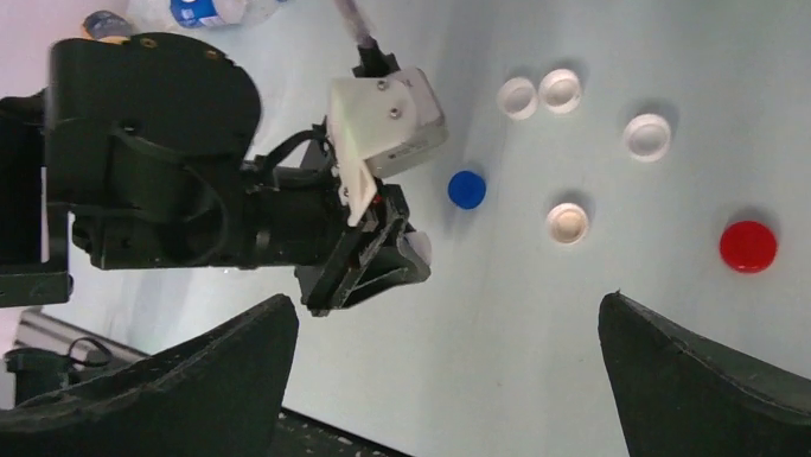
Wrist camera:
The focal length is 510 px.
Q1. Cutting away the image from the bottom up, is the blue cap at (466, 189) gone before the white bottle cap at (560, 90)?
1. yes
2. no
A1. 1

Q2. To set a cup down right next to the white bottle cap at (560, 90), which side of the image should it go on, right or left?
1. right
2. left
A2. 1

